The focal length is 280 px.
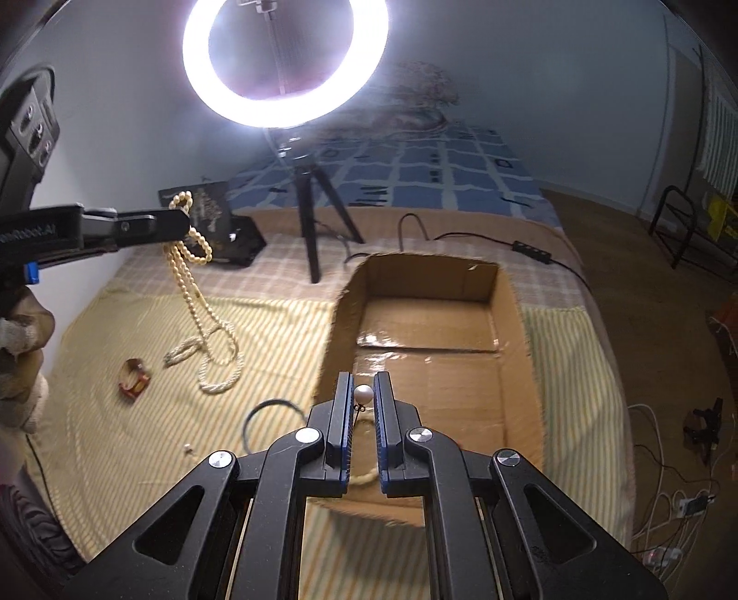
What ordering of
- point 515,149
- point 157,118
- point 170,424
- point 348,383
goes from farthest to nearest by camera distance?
point 515,149 → point 157,118 → point 170,424 → point 348,383

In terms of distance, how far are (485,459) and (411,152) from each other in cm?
93.7

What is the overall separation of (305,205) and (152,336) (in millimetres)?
307

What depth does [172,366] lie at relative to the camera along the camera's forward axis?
0.31 meters

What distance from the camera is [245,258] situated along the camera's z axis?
1.440 ft

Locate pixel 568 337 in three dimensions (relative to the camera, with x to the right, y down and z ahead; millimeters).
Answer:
(248, 37, 277)

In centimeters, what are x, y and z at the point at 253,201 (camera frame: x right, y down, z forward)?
(-27.9, -26.9, 65.3)

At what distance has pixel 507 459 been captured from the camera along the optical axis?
63mm

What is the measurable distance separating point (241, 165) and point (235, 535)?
114.2cm

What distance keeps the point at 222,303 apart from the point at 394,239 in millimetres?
286

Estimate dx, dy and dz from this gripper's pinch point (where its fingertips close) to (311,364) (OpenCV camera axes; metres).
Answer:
(-0.057, 0.026, 0.173)

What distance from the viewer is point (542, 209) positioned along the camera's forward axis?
53.1 cm

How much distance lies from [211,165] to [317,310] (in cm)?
77.6

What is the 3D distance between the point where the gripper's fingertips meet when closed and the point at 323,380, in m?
0.10

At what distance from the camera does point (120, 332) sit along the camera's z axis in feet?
1.18

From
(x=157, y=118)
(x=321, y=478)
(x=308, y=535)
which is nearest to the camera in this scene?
(x=321, y=478)

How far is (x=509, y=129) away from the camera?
3.746 feet

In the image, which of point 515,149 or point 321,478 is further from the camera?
point 515,149

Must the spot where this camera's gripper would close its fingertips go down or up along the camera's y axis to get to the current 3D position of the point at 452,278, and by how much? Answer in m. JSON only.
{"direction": "up", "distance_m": 0.070}

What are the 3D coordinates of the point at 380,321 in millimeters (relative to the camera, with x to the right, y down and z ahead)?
(20, 16, 326)

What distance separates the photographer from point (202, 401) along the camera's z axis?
10.85 inches

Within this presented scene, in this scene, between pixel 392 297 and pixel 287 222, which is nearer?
pixel 392 297

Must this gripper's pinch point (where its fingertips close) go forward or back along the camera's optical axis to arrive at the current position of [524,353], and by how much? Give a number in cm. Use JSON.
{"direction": "forward", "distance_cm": 9.0}

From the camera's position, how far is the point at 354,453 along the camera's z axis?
8.87 inches

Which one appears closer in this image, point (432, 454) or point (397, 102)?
point (432, 454)

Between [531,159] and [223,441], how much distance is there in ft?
5.72

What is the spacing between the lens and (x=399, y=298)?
0.35m
